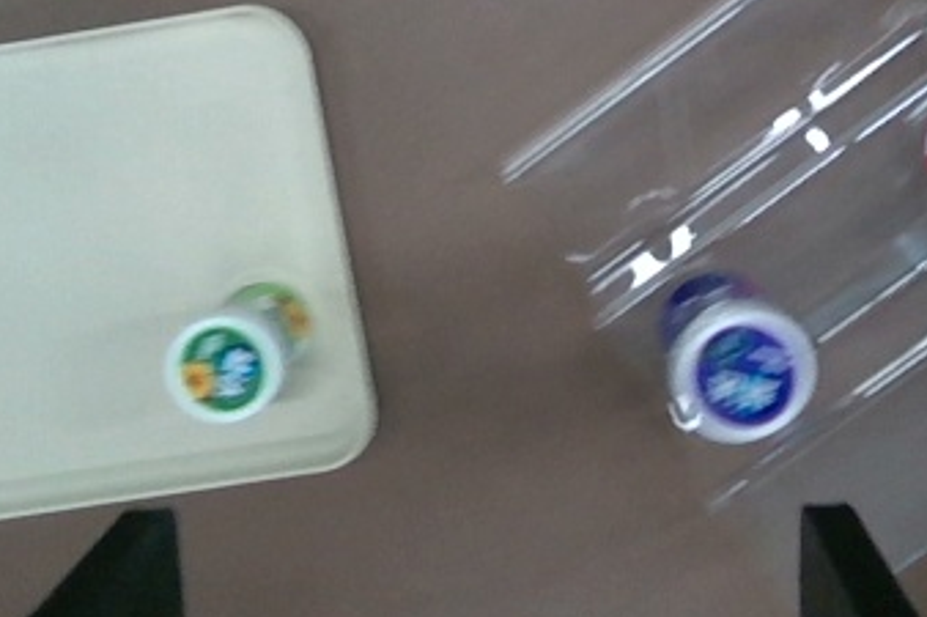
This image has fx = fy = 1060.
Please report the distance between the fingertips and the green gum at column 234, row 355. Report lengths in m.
The Euclidean distance from the gripper fingertips to the green gum at column 234, row 355 is 0.40 metres.
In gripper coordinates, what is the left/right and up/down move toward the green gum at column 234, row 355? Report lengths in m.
The in-plane displacement from the gripper axis to the green gum at column 234, row 355 amounts to 0.15 metres left and 0.09 metres down.
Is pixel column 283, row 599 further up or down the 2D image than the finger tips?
In the 2D image, pixel column 283, row 599 appears further down.
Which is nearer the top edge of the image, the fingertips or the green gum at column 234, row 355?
The green gum at column 234, row 355 is nearer the top of the image than the fingertips.
